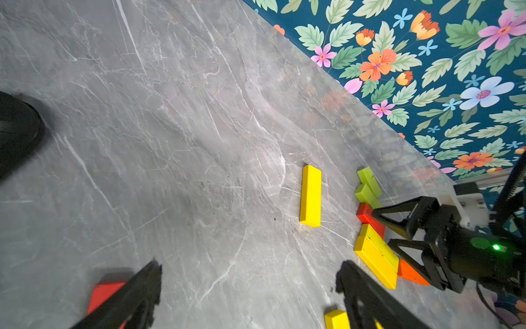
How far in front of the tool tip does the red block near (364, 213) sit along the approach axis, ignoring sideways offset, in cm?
20.5 centimeters
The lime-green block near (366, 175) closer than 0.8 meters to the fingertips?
Yes
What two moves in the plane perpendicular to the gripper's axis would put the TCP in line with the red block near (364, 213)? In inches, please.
8.0 inches right, 5.5 inches down
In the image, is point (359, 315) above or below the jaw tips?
Below
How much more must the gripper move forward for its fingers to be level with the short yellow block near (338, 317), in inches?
2.8 inches
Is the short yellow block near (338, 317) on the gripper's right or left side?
Right
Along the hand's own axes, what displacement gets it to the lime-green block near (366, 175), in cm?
22.9 centimeters right, 9.9 centimeters down, 26.6 centimeters forward
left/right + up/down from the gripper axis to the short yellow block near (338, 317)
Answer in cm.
11.2 centimeters right, 19.1 centimeters down
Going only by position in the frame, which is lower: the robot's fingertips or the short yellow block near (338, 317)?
The short yellow block near (338, 317)
